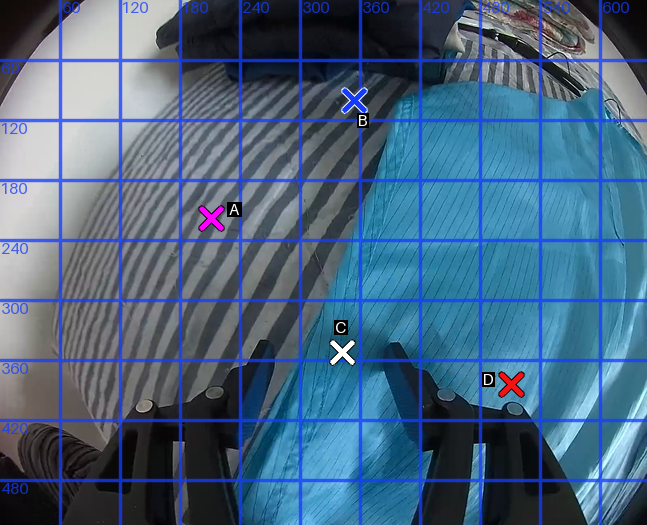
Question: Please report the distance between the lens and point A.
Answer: It's 17.9cm away.

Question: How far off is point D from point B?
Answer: Estimated: 25.7cm.

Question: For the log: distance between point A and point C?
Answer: I'd say 14.2cm.

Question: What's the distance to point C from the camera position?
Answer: 11.9cm.

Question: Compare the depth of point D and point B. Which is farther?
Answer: Looks like point B.

